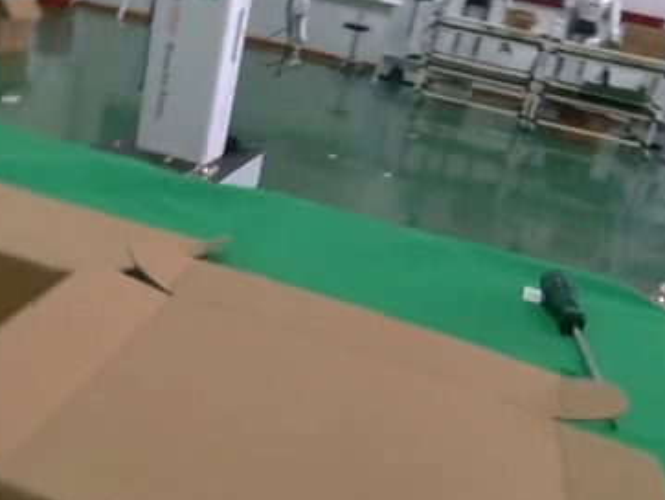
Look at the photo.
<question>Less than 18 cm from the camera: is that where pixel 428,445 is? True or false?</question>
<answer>False.</answer>
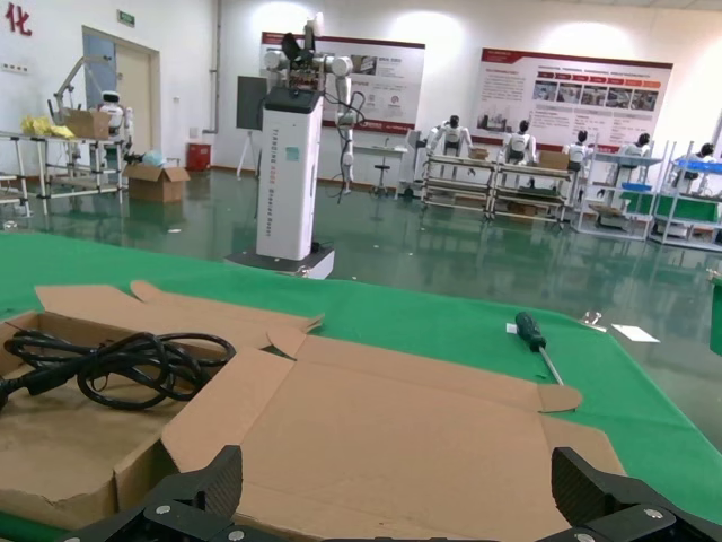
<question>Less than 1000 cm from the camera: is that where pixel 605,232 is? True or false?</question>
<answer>True.</answer>
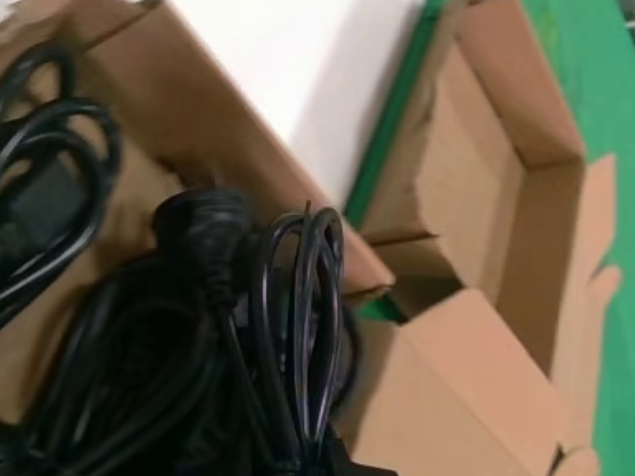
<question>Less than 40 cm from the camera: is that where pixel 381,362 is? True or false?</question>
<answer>True.</answer>
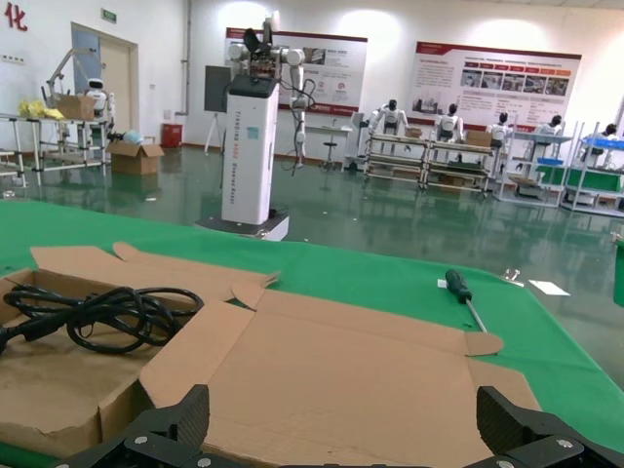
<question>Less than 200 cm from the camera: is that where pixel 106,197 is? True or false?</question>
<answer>False.</answer>
